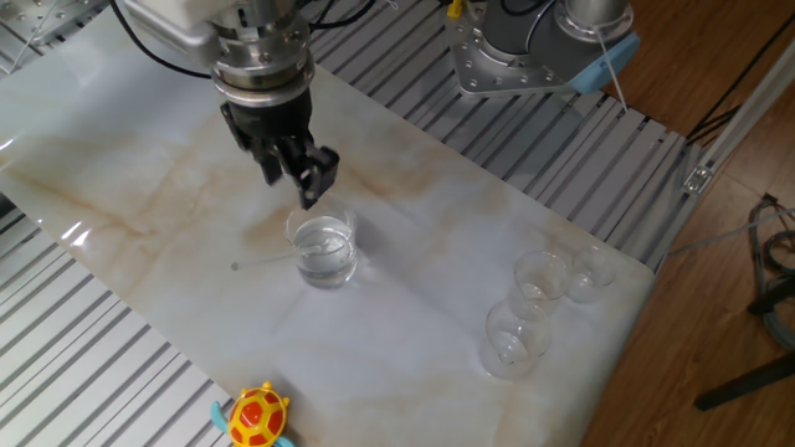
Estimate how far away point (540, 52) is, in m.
0.917
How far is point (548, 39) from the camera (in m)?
0.893
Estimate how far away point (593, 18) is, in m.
0.801
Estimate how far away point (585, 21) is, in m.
0.812
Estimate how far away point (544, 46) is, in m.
0.904
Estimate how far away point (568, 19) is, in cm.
83.4
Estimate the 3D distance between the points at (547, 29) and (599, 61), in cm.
10.0
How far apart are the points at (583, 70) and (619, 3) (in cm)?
11.7
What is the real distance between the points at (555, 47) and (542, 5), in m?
0.072
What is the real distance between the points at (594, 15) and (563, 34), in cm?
6.0
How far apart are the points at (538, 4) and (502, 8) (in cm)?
6.0
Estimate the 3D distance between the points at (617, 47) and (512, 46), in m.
0.192
